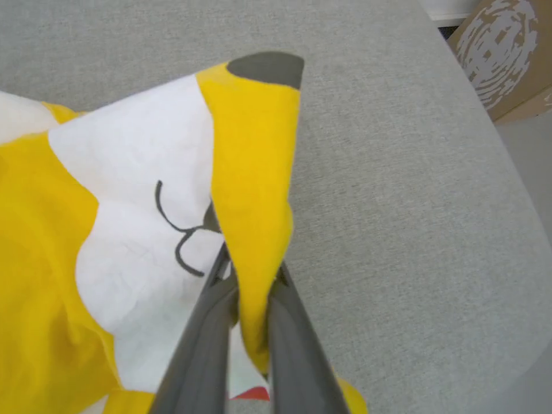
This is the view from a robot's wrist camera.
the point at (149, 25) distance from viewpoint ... 193 mm.
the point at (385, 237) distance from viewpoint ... 183 mm.
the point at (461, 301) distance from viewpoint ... 186 mm.
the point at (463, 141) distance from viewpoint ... 222 mm.
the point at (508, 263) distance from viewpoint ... 203 mm.
